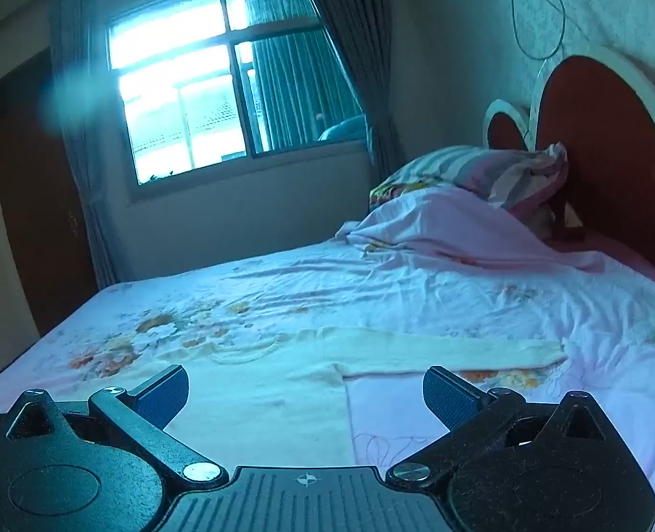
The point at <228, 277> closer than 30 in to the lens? No.
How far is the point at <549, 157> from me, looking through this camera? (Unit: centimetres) Approximately 99.3 cm.
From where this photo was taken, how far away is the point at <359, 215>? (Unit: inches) Approximately 89.7 in.
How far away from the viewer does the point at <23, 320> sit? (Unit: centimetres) Approximately 213.3 cm.
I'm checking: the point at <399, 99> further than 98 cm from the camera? Yes.
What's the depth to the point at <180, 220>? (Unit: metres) Approximately 2.180 m.
